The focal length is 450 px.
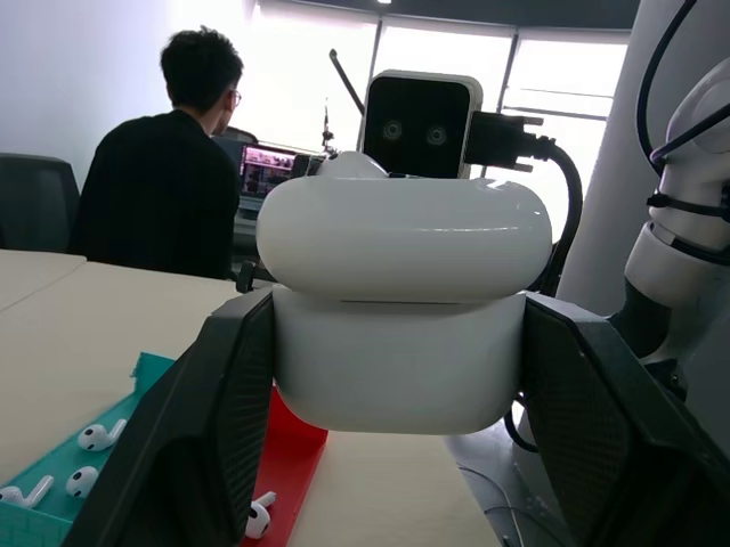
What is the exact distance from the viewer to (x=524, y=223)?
7.6 cm

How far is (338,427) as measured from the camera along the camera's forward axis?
9.1cm

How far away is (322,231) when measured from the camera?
76 millimetres

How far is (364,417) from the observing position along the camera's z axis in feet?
0.289

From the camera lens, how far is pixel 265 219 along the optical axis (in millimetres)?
80

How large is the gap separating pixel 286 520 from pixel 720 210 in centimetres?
33.0

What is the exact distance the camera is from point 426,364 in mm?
86

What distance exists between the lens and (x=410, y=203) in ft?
0.254

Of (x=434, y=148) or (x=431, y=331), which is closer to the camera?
(x=431, y=331)

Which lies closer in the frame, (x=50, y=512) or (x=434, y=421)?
(x=434, y=421)

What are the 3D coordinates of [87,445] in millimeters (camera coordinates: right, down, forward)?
(-192, 117, 317)

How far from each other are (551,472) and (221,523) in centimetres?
5.4

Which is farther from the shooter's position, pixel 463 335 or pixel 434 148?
pixel 434 148

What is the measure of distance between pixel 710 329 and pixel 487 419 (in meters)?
0.303

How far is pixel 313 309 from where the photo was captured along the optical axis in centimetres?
8.6

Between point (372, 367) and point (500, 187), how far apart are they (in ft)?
0.134

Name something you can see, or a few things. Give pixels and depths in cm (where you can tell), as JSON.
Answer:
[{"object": "white case", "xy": [399, 239], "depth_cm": 7.6}, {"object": "person", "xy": [161, 184]}]

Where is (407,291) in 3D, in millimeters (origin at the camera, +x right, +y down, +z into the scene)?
(8, 2, 79)
